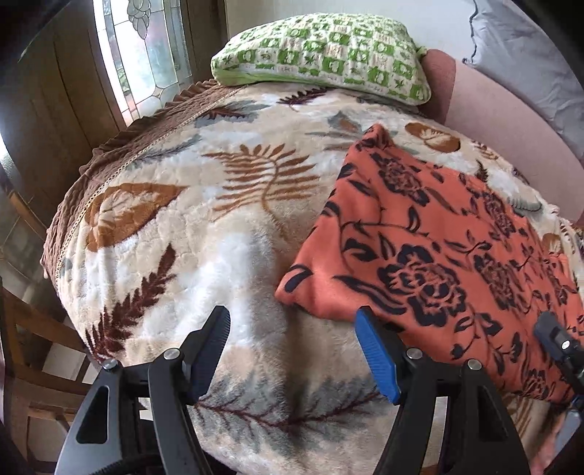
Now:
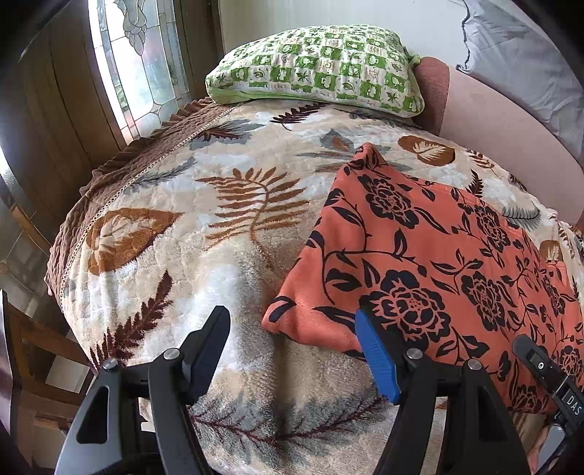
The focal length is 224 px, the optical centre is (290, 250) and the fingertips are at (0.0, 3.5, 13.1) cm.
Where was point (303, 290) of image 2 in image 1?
[320, 258]
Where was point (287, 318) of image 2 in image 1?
[303, 288]
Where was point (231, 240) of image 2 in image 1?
[242, 209]
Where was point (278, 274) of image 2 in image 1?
[292, 244]
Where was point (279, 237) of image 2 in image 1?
[292, 208]
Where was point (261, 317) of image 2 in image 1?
[274, 288]
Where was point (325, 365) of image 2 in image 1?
[341, 342]
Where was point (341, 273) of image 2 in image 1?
[358, 243]
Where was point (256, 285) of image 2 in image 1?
[269, 254]
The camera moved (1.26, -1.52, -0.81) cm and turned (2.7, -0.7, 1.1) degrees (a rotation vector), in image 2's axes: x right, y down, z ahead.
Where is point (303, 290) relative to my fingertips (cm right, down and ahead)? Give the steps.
Match in image 1: (320, 258)
Lens distortion: small
With the camera's turn undone = (320, 258) rotated by (-2.7, 0.7, -1.1) degrees = (323, 268)
Parallax in y = 268 - 290 = -22 px
Pixels from centre = 268 - 250 = 18 px
Depth = (focal length · move down - pixels from centre · move ahead) / parallax = (224 · (-1.52) - 18 · (-0.81)) / (-22) = (-340.48 - (-14.58)) / (-22) = -325.9 / (-22) = 14.8 cm
Right of the camera = (x - centre x) · depth / focal length = (303 - 290) · 14.8 / 224 = 0.9 cm
Down from the camera = (y - centre y) · depth / focal length = (290 - 250) · 14.8 / 224 = 2.6 cm
Offset = (right, down, depth) - fingertips = (0.9, 2.6, 14.8) - (0.0, 3.5, 13.1) = (0.9, -0.9, 1.7) cm
Between the fingers? no
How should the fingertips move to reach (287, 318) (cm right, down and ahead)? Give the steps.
Match in image 1: (303, 288)
Lens distortion: small
With the camera's turn undone = (303, 288) rotated by (-2.7, 0.7, -1.1) degrees = (307, 299)
Parallax in x = 307 - 287 = 20 px
Pixels from centre = 307 - 290 = 17 px
Depth = (focal length · move right - pixels from centre · move ahead) / parallax = (224 · 1.26 - 17 · (-0.81)) / 20 = (282.24 - (-13.77)) / 20 = 296.01 / 20 = 14.8 cm
Right of the camera = (x - centre x) · depth / focal length = (287 - 290) · 14.8 / 224 = -0.2 cm
Down from the camera = (y - centre y) · depth / focal length = (318 - 250) · 14.8 / 224 = 4.5 cm
Offset = (right, down, depth) - fingertips = (-0.2, 4.5, 14.8) - (0.0, 3.5, 13.1) = (-0.2, 1.0, 1.7) cm
Between the fingers? maybe
